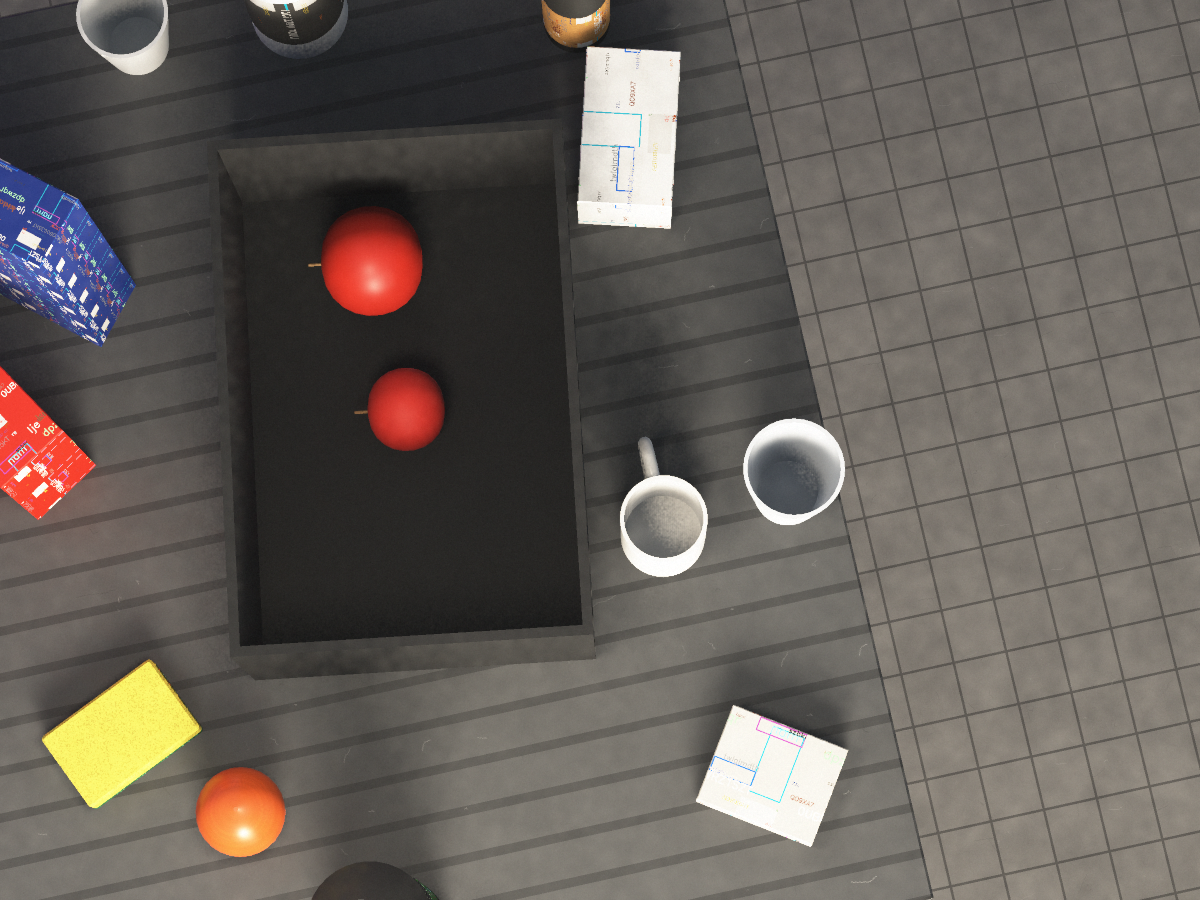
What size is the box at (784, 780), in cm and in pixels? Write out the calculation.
Actual size ~ 9.3 cm
Edges: (714, 753), (829, 798)
Size in the image = sqrt((829 - 714)**2 + (798 - 753)**2) = 123 px
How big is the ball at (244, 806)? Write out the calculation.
Actual size ~ 6.5 cm
Edges: (209, 843), (271, 780)
Size in the image = sqrt((271 - 209)**2 + (843 - 780)**2) = 88 px
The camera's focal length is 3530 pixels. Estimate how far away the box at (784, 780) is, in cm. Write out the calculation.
Depth = focal length * actual size / size in the image = 3530 * 9.3 / 123 = 266.9 cm
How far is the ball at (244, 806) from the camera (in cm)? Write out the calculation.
Depth = focal length * actual size / size in the image = 3530 * 6.5 / 88 = 260.7 cm
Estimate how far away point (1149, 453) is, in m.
3.518
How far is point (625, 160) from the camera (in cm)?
267.8
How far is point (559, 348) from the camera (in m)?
2.727
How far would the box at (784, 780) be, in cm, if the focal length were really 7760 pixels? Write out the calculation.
Depth = focal length * actual size / size in the image = 7760 * 9.3 / 123 = 586.7 cm
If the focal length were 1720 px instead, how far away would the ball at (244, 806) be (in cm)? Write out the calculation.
Depth = focal length * actual size / size in the image = 1720 * 6.5 / 88 = 127.0 cm
